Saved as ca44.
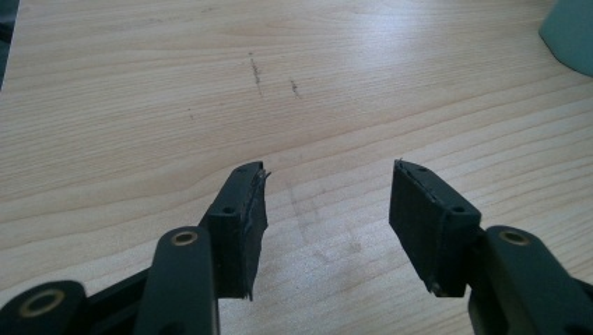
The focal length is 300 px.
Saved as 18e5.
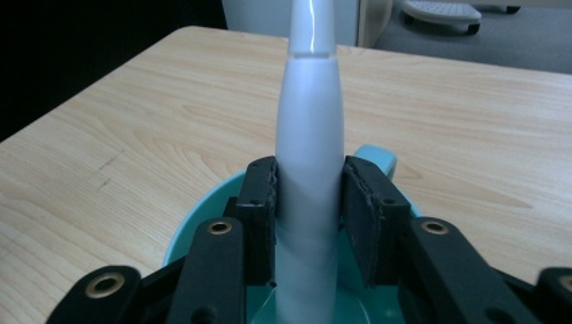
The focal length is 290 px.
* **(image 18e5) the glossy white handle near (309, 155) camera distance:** 0.089 m
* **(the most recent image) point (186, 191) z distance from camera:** 0.245 m
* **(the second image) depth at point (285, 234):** 0.094 m
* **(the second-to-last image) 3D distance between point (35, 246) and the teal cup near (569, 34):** 0.325 m
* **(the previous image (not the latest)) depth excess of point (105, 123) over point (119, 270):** 0.038 m
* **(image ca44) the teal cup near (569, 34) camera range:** 0.196 m
